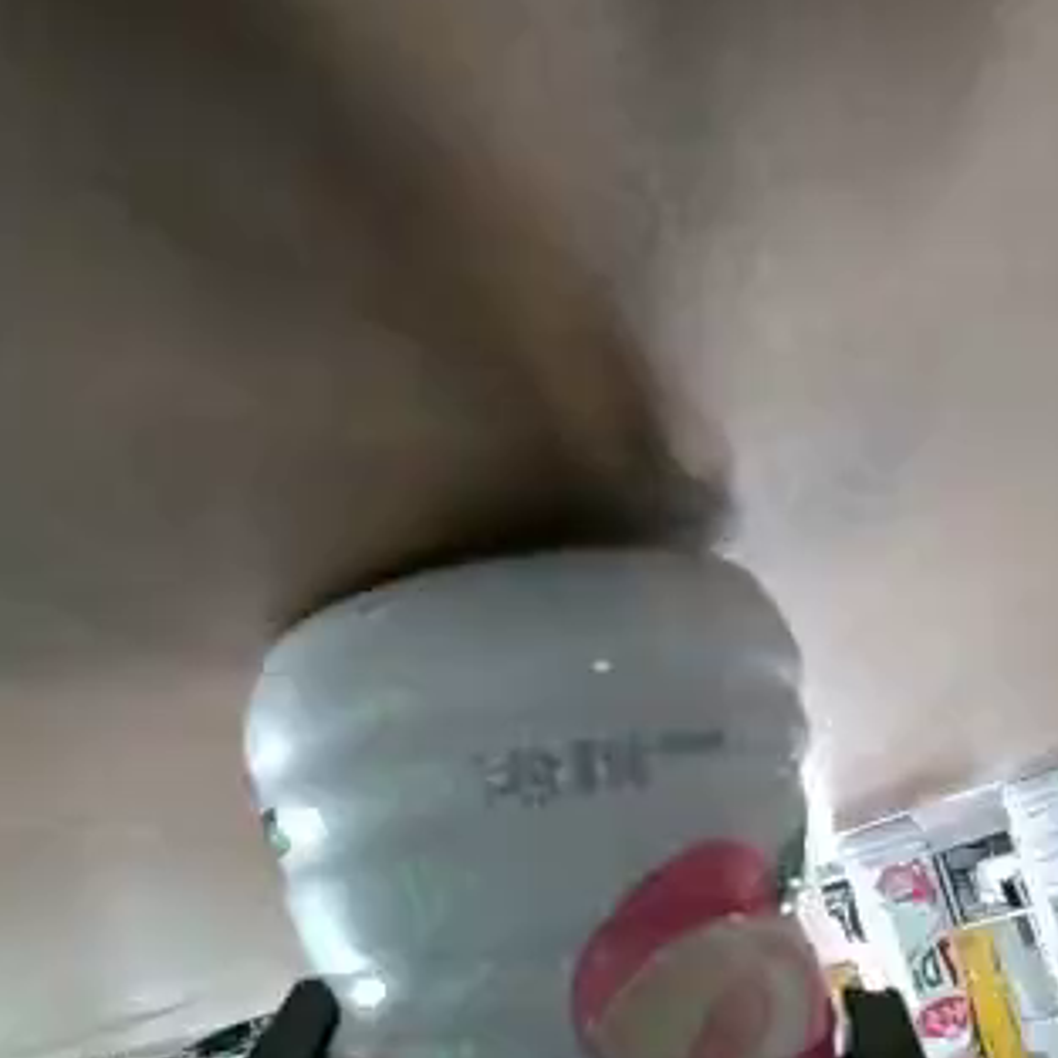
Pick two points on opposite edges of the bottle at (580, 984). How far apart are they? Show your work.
Real size ≈ 4.3 cm
Endpoints: (342, 1009), (816, 960)
Apparent size = √((816 − 342)² + (1009 − 960)²) = 477 px
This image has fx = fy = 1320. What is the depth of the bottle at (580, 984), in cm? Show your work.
Depth = focal length × real size ÷ apparent size = 1320 × 4.3 ÷ 477 = 11.9 cm
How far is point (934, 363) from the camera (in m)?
0.12
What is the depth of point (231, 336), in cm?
8.3
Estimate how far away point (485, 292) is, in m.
0.09
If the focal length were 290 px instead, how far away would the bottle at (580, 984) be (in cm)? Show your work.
Depth = focal length × real size ÷ apparent size = 290 × 4.3 ÷ 477 = 2.6 cm
